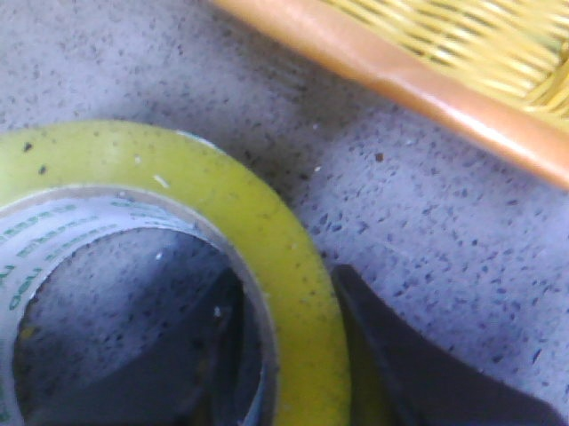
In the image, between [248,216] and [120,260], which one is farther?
[120,260]

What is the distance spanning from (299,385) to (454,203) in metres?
0.086

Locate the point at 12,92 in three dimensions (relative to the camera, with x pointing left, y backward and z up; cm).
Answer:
(9.2, -15.0, 3.5)

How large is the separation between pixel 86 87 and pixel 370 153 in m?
0.099

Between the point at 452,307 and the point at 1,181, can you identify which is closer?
the point at 1,181

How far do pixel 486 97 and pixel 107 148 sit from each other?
2.94 inches

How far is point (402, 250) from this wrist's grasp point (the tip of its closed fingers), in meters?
0.047

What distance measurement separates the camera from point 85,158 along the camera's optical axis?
88mm

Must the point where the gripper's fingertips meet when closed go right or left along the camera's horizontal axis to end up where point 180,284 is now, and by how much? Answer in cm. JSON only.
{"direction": "left", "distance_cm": 3.2}

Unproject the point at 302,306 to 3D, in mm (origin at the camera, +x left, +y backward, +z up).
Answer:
(-3, -86, -22)

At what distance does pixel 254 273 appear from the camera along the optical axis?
0.087 metres

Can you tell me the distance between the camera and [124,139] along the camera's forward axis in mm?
89

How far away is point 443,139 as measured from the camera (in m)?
0.148

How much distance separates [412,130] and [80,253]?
11.5 cm

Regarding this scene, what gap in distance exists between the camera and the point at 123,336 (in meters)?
0.134

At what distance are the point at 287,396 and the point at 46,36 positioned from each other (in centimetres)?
14.4

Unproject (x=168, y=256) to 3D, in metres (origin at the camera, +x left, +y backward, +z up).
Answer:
(0.037, -0.139, -0.020)

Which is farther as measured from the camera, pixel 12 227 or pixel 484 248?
pixel 484 248

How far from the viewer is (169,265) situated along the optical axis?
13.8 cm

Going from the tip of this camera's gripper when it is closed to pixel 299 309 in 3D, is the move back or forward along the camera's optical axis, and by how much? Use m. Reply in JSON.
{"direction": "back", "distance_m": 0.030}

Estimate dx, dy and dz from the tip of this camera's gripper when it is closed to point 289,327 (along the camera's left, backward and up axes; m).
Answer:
(-0.001, 0.031, 0.007)

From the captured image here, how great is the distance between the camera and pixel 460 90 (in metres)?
0.083

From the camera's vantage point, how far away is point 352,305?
9.1cm

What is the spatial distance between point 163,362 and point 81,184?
41mm

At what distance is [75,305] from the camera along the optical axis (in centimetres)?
13.6
